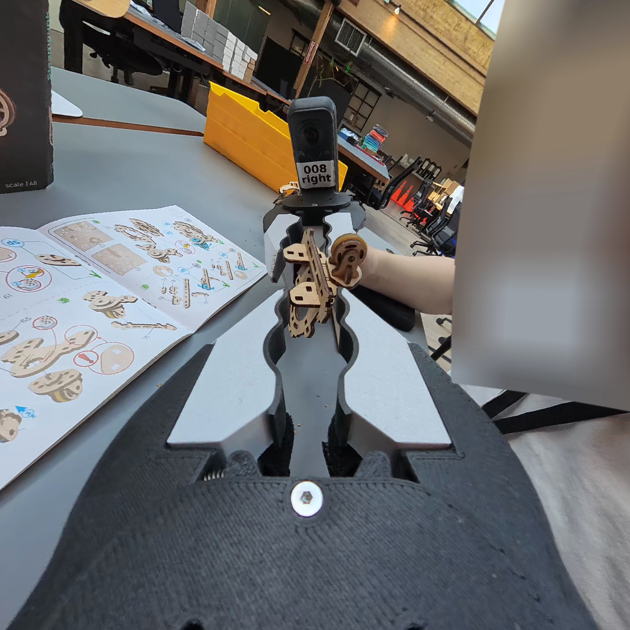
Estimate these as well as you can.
> So which is further, the grey table near (136,177) or the open instruction booklet near (102,289)?
The grey table.
> Tell me how far into the scene point (193,325) sits, measured from the camera.
211 millimetres.
> What's the range from the camera to the black box near (24,102)?
188 millimetres.
> Estimate the camera's range to point (6,224).
192 millimetres.
> Pick the nearer of point (418,383) and point (234,172).
Point (418,383).
> quick q: point (63,374) under 330 millimetres from the cam?
Yep.
> Is point (37,195) nearer to the camera than point (0,415), or the other way round?
Point (0,415).
> For the log: distance between the grey table near (136,177) and the black box near (24,102)?
142 millimetres.
